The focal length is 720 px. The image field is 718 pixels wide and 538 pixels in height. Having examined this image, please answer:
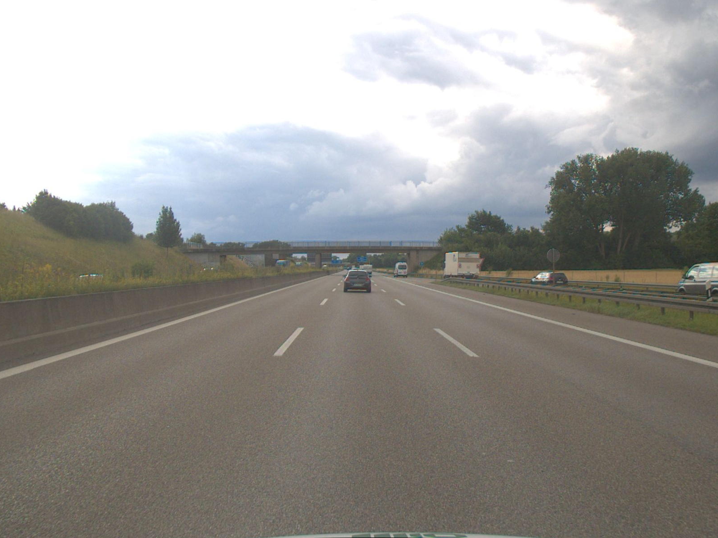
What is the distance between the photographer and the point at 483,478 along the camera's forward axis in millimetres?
5463

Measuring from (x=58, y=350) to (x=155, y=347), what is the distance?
5.73ft

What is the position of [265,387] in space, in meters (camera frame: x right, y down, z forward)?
(-1.23, 1.48, 9.54)

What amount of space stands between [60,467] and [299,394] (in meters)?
3.65

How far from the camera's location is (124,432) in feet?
22.6

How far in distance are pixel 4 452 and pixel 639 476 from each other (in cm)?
511

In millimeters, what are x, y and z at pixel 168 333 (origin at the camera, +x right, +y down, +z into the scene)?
(-4565, 1473, 17450)

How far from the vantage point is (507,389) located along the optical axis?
9388mm

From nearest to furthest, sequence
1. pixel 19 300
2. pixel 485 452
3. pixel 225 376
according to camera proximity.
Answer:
1. pixel 485 452
2. pixel 225 376
3. pixel 19 300

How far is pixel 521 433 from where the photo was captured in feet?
22.6

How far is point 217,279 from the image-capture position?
31.7 meters

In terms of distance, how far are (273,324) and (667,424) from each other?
45.4ft

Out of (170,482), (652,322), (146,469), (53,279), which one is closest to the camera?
(170,482)

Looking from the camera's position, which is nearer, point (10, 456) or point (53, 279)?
point (10, 456)

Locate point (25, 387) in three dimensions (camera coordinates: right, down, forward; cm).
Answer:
(-434, 147, 950)

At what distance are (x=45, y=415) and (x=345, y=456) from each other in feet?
11.9

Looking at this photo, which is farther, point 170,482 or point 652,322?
point 652,322

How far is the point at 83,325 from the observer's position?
15211mm

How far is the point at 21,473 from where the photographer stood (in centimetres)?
552

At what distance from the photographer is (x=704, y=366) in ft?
39.1

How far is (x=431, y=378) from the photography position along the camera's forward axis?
10517 mm

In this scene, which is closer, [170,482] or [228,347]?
[170,482]

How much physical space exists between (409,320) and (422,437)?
50.4 ft
